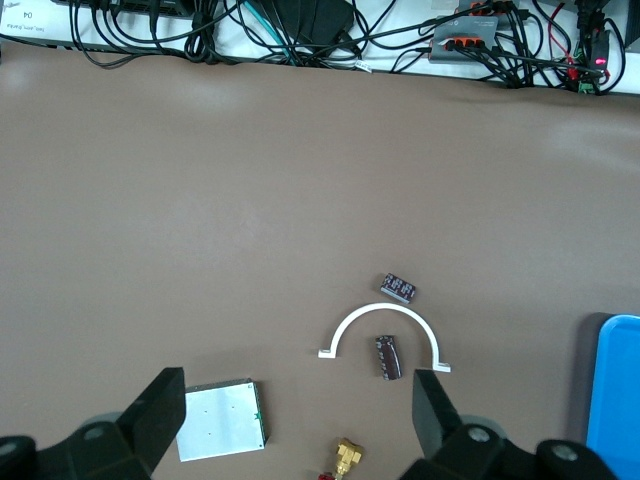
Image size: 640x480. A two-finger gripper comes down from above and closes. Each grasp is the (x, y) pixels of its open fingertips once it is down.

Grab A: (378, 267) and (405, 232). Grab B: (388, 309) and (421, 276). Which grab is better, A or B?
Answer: B

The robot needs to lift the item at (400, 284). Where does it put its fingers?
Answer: [[390, 302], [404, 273]]

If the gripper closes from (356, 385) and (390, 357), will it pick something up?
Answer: No

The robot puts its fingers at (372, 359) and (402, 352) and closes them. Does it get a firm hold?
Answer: Yes

